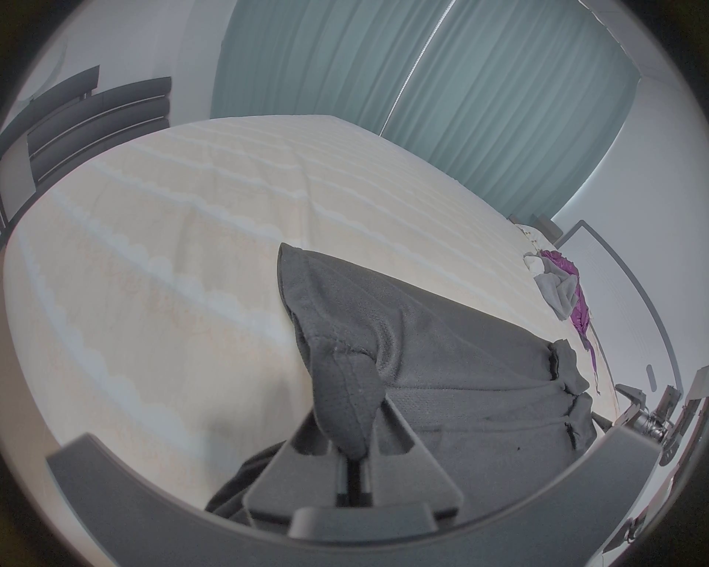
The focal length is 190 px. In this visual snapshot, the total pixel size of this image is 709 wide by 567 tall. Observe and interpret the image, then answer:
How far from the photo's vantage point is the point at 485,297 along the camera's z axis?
0.245 meters

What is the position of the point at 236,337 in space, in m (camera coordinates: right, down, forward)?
(-0.069, 0.032, 0.100)

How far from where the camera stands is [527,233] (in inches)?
41.66

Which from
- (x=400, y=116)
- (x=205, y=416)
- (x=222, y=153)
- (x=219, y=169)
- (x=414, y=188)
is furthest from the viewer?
(x=400, y=116)

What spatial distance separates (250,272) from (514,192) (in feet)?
6.550

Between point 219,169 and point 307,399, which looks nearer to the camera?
point 307,399

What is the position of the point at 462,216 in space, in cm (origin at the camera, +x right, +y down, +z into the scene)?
(29.8, -18.5, 46.6)

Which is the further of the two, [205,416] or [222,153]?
[222,153]

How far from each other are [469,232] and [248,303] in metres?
0.464

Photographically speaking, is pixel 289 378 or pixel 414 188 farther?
pixel 414 188

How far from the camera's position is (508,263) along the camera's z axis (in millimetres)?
406

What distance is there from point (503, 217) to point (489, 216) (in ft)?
1.727

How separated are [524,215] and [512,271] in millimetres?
1675

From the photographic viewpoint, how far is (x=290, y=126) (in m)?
0.440

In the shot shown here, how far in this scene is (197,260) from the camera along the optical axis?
0.115 meters

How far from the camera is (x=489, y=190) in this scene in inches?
51.34

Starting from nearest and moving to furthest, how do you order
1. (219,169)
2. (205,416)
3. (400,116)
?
1. (205,416)
2. (219,169)
3. (400,116)

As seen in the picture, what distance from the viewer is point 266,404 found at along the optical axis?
0.280 ft

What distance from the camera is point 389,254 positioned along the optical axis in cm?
20.9

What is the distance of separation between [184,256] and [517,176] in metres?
1.991

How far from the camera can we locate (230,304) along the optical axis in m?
0.110

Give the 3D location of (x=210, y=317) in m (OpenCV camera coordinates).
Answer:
(-0.087, 0.021, 0.099)

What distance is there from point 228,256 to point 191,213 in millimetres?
68
